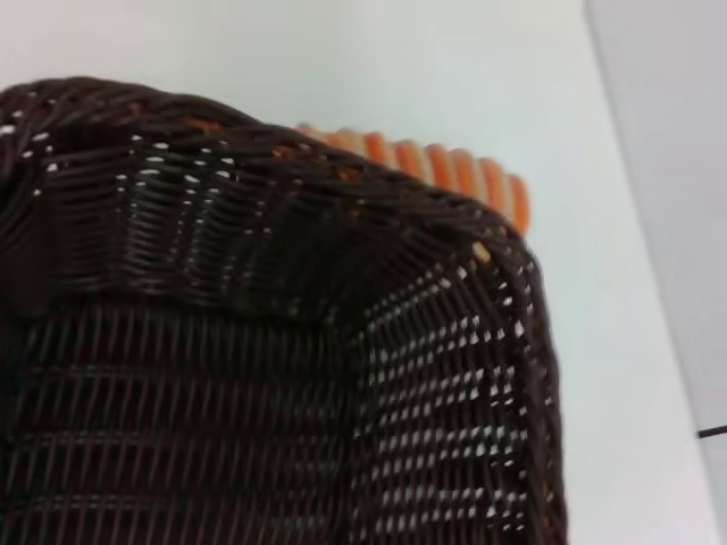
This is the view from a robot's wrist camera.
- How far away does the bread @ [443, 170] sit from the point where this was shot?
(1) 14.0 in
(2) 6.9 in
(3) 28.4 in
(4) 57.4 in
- 1
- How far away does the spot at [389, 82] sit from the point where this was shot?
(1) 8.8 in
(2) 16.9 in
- 2
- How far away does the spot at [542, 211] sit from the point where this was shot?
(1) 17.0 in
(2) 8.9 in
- 1
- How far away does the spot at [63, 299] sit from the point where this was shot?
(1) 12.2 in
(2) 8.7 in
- 1
